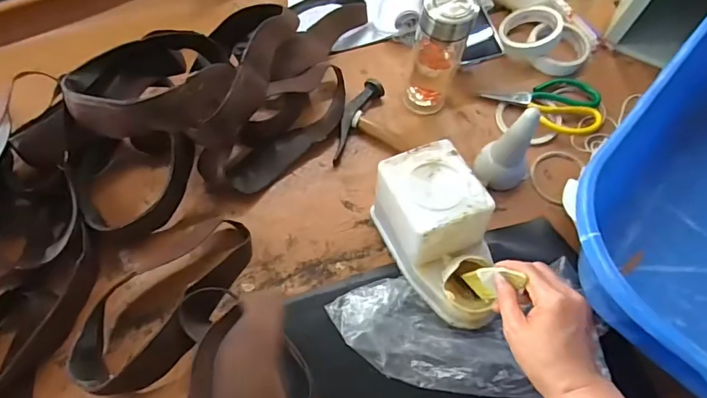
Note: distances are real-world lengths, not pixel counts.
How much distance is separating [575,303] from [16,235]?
683 mm

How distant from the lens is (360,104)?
2.394 feet

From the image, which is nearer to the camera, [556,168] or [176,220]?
[176,220]

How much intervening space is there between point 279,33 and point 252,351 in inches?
18.24

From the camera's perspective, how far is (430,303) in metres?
0.601

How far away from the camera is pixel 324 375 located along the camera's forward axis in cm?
57.8

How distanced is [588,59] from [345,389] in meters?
0.652

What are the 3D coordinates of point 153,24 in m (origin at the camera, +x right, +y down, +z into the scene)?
(-0.390, -0.340, 0.882)

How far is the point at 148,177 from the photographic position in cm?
67.9

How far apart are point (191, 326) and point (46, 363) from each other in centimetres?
19.7

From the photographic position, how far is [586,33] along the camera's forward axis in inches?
31.66

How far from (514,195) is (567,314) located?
293mm

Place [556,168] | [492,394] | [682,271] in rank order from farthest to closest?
[556,168] > [682,271] > [492,394]

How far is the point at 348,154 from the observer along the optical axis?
2.364ft

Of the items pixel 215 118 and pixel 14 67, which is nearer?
pixel 215 118

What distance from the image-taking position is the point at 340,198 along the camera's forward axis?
0.692m

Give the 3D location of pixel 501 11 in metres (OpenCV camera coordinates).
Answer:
(0.264, -0.338, 0.872)

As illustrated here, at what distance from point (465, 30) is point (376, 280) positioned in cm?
33.8

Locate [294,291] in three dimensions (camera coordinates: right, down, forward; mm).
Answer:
(-80, 123, 635)

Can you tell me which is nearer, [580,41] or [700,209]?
[700,209]

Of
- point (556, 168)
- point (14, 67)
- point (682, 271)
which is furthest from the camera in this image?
point (14, 67)

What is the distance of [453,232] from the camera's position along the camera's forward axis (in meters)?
0.553

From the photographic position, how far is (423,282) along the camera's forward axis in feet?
1.956
